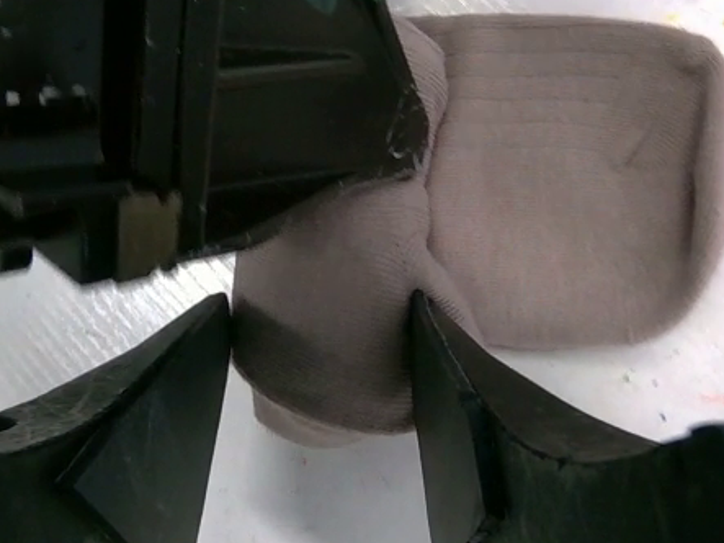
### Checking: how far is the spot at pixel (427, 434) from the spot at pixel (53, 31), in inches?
3.6 in

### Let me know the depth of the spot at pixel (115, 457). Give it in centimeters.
7.7 cm

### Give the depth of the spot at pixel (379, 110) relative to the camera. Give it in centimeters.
11.6 cm

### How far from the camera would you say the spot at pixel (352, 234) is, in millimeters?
137 mm

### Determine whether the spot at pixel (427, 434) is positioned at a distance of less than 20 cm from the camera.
yes

